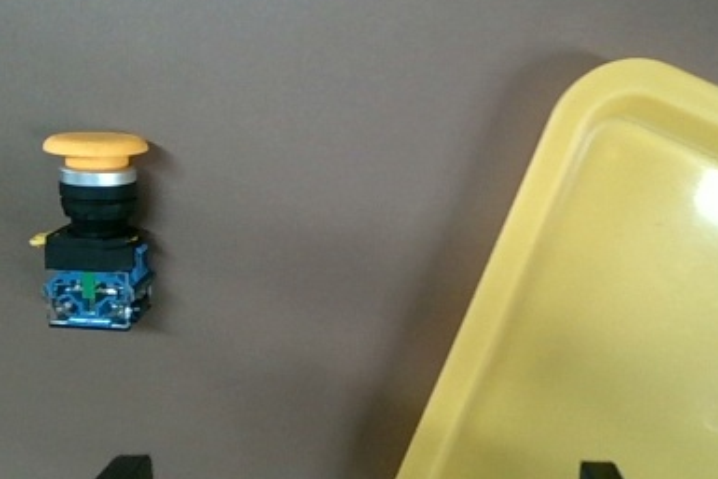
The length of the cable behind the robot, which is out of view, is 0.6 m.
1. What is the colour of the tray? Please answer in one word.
Yellow
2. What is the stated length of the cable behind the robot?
It is 0.6 m.
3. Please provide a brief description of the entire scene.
A push-button switch with a mushroom-shaped head lies on the left side of a plain surface. Part of a tray with a rounded corner and a raised rim occupies the right side. Two dark gripper tips are visible along the bottom edge.
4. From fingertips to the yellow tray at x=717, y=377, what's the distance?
Approx. 229 mm.
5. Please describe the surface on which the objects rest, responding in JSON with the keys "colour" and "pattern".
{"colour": "grey", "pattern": "plain"}
